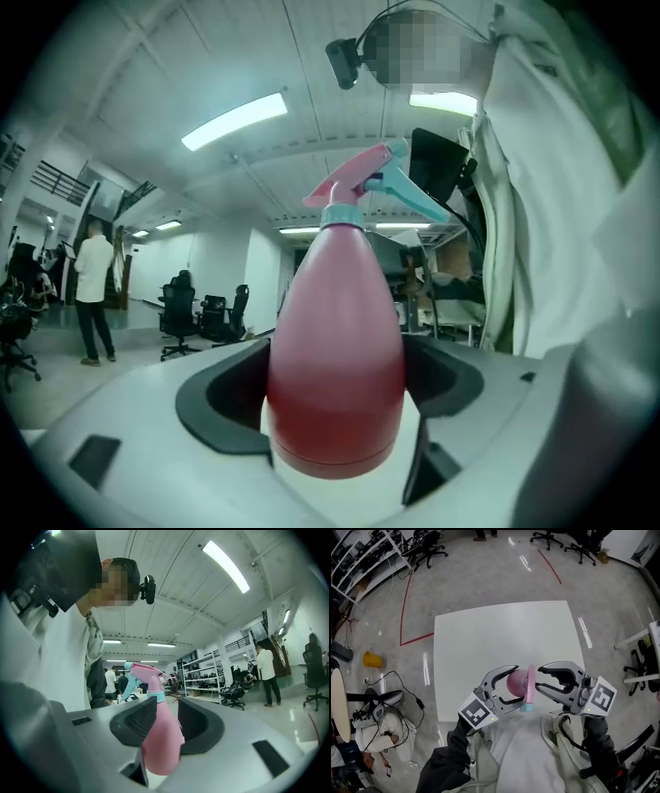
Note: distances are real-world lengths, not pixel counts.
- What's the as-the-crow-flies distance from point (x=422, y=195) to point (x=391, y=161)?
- approximately 1.6 inches
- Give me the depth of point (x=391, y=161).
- approximately 4.6 inches
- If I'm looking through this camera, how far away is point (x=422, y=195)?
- approximately 4.5 inches
